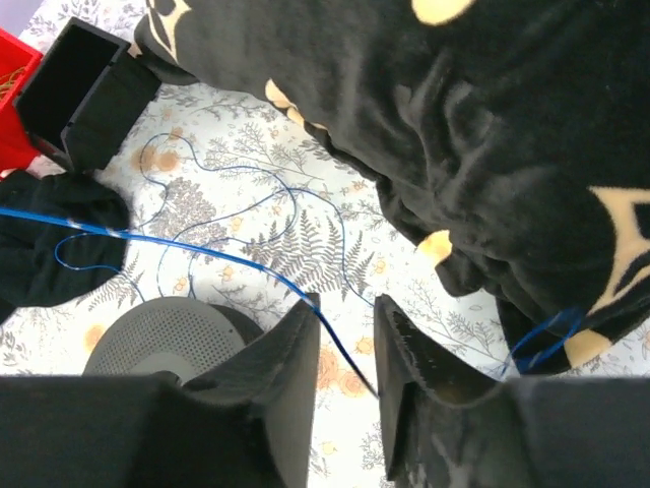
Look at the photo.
Query: the depth at point x=75, y=131?
Result: Close to 0.549 metres.
Query: Estimate how far from the lens point x=400, y=158 is.
Result: Close to 0.375 metres.
Query: Which is more close to camera, point x=118, y=112 or point x=528, y=317?
Result: Point x=528, y=317 is nearer the lens.
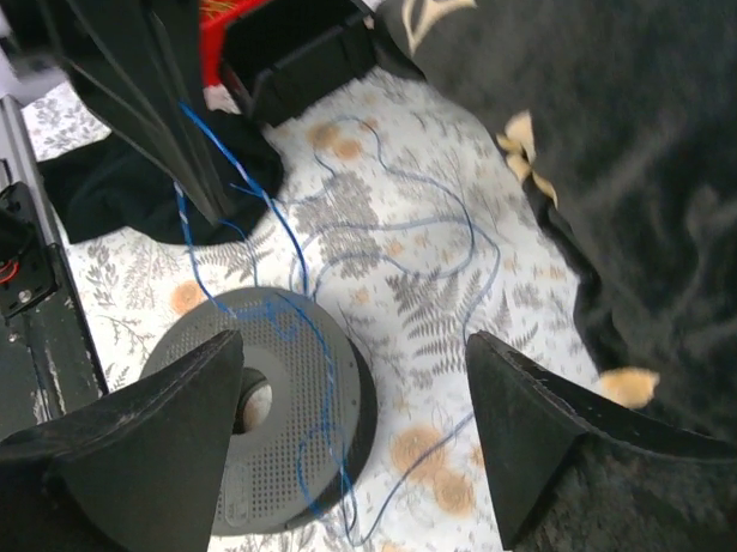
Query: the depth at point x=731, y=319?
Result: Close to 0.300 metres.
Query: Estimate how far from the lens point x=66, y=223 is.
Result: Close to 0.597 metres.
Query: Which is more close to camera, point x=243, y=225 or point x=370, y=443?
Result: Point x=370, y=443 is nearer the lens.
